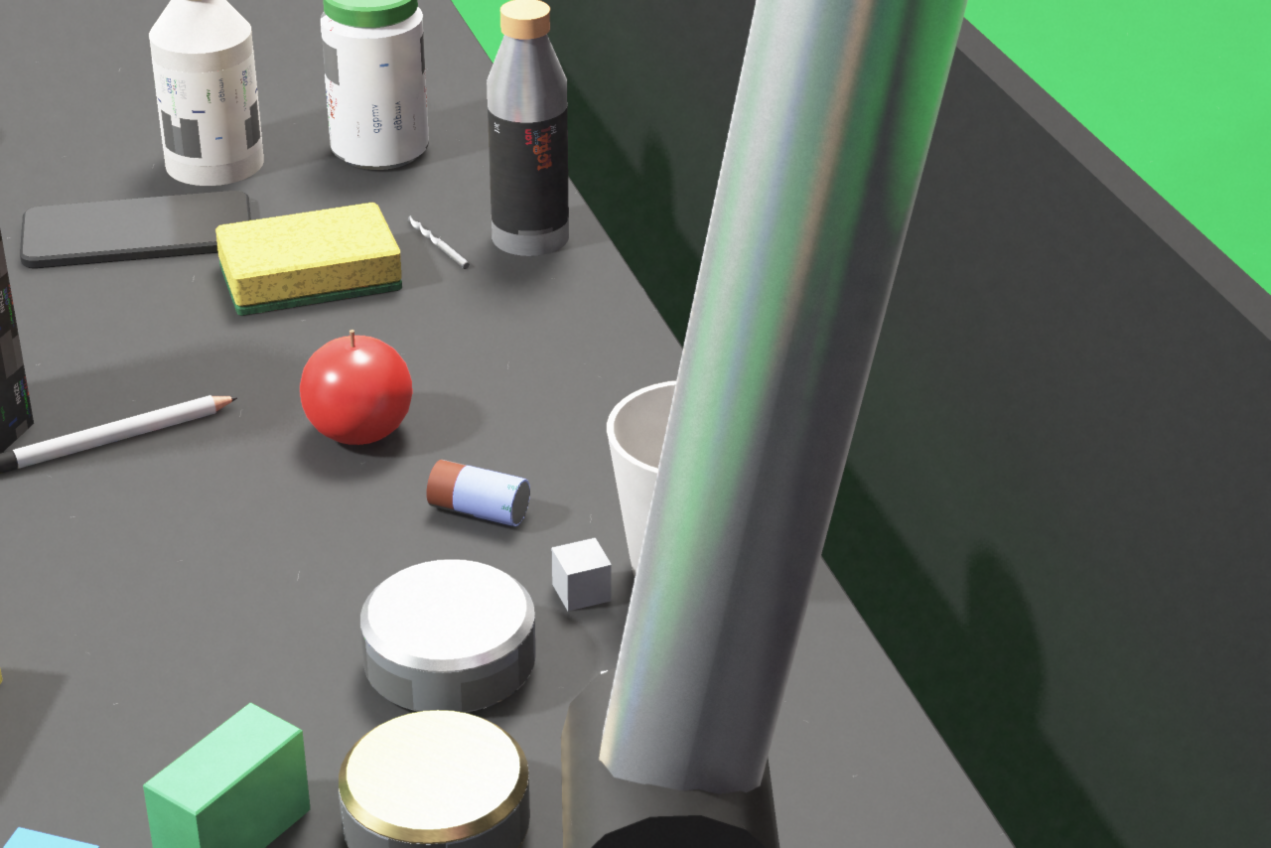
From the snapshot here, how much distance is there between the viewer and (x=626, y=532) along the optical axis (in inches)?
46.36

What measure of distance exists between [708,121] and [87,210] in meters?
0.426

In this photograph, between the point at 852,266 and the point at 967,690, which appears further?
the point at 967,690

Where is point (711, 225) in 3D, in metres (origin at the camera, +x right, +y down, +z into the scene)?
(0.025, -0.066, 0.761)

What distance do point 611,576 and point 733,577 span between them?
36.2cm

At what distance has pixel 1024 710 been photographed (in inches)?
49.54

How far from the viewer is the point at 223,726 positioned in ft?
3.346

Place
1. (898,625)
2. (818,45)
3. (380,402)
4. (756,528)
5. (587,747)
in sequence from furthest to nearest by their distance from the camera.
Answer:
(898,625) > (380,402) > (587,747) > (756,528) > (818,45)

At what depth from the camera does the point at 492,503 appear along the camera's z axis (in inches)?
47.83

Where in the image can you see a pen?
(111, 432)

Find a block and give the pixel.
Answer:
[581,574]

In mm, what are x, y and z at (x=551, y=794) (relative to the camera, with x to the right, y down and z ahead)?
(-39, 171, 1057)

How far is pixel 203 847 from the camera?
987 millimetres

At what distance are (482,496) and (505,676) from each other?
5.71 inches

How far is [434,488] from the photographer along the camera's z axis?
1.225 metres

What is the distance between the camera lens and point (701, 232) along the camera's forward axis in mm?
1649

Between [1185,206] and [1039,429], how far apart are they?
1.807m

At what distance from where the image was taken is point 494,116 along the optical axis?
1423mm

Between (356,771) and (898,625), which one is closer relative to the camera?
(356,771)
